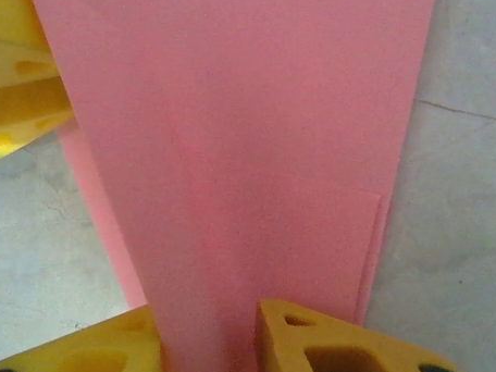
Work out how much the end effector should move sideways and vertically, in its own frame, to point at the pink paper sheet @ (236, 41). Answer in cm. 0.5 centimeters to the right, 5.3 centimeters up
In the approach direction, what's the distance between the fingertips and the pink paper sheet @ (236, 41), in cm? 3.9 centimeters
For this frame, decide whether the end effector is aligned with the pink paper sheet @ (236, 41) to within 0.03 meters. no
